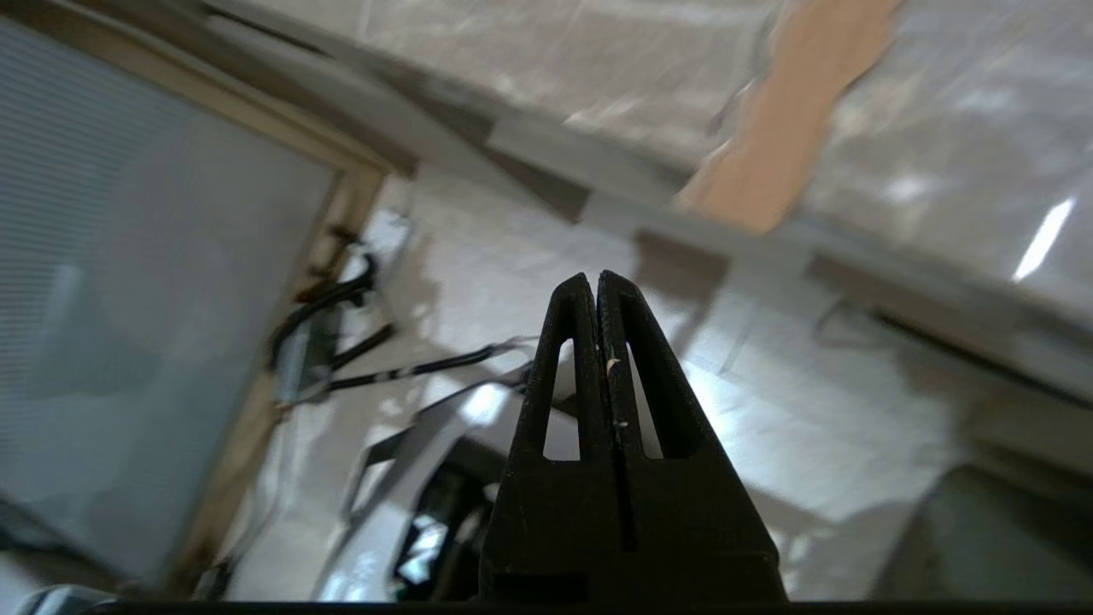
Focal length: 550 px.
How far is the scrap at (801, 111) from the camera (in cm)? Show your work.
Actual size ≈ 2.6 cm
Endpoints: (752, 82), (829, 127)
Size in pixels = √((829 − 752)² + (127 − 82)²) = 89 px
Distance from the camera = focal length × actual size / size in pixels = 550 × 2.6 / 89 = 16.1 cm
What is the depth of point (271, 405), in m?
1.255
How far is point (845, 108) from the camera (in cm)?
15.7
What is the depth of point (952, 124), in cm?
14.8
